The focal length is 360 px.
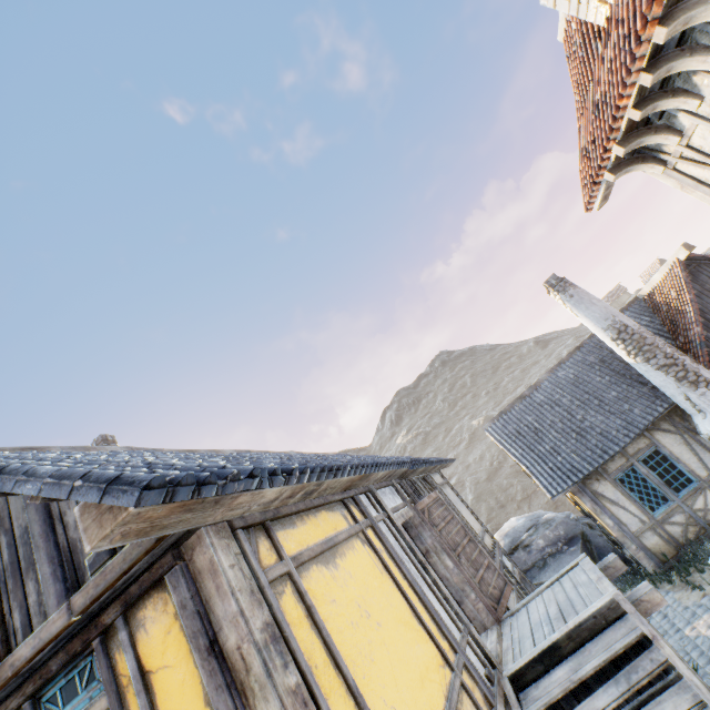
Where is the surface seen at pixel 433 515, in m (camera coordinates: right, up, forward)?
(1.53, -3.14, 6.95)

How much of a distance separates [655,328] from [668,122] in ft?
33.9

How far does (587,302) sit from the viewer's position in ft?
36.8

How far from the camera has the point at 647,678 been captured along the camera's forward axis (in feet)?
11.5

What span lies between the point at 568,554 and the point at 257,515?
13.0 m

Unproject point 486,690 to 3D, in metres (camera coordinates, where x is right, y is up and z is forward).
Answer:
(1.50, -3.82, 4.04)

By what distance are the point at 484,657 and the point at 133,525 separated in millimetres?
5141

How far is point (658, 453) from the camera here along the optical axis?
1055cm

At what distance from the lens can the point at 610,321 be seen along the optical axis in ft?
35.5

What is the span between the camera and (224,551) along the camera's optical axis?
260 cm

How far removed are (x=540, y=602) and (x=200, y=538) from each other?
5.53m

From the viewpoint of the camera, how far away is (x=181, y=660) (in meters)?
2.35

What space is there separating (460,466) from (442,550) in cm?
5702

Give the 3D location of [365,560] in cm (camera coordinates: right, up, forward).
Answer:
(12, -238, 410)

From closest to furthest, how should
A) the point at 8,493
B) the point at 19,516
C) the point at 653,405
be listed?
the point at 8,493 → the point at 19,516 → the point at 653,405

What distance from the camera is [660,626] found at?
27.3 feet

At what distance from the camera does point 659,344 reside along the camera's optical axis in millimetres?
10211

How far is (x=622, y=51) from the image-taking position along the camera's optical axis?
12.7ft

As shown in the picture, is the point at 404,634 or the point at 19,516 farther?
the point at 404,634

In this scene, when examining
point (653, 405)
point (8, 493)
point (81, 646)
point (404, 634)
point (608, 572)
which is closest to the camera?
point (8, 493)

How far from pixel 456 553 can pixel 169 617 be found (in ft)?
17.8

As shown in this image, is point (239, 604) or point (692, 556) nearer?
point (239, 604)

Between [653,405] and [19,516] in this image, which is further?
[653,405]
